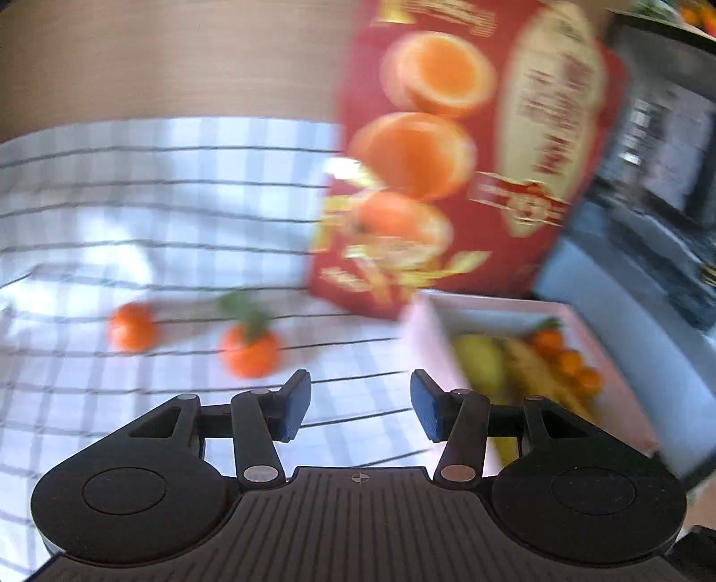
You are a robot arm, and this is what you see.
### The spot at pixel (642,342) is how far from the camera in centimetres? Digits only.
24.4

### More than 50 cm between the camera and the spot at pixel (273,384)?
no

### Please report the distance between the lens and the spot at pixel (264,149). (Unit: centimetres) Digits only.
29.3

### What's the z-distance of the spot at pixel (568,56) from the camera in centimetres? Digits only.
19.6

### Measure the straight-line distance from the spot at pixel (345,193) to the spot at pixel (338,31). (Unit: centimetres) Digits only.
16.3

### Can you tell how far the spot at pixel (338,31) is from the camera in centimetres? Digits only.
24.0

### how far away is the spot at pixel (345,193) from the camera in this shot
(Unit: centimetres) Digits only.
27.3

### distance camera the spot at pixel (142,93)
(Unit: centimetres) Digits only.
21.8

